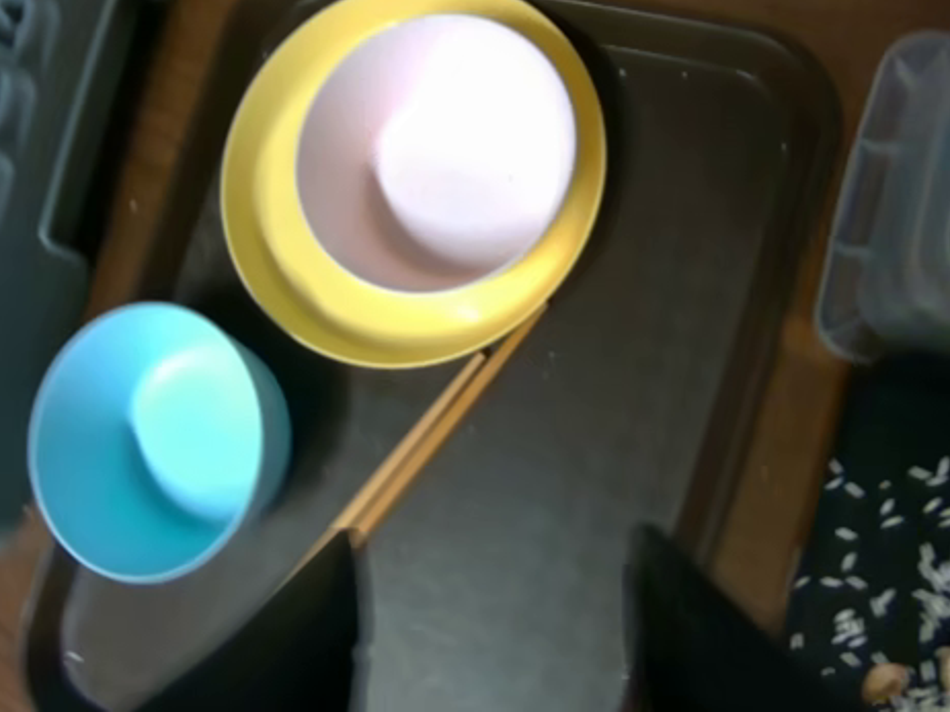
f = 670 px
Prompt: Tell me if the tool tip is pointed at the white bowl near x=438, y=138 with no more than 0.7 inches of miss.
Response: no

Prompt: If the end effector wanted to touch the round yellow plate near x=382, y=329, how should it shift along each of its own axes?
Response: left 1.9 inches, then down 2.2 inches, then forward 8.5 inches

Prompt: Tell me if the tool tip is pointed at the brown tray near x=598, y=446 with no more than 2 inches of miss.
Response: no

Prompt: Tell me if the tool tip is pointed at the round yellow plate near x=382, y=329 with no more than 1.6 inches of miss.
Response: no

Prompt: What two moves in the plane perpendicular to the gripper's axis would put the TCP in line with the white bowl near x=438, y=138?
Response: left 0.9 inches, then up 1.1 inches

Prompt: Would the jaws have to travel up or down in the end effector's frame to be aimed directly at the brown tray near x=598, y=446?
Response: down

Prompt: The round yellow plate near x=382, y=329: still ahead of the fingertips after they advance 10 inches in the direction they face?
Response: no

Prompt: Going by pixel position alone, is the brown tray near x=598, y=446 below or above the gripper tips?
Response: above

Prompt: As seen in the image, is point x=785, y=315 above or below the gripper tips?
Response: above

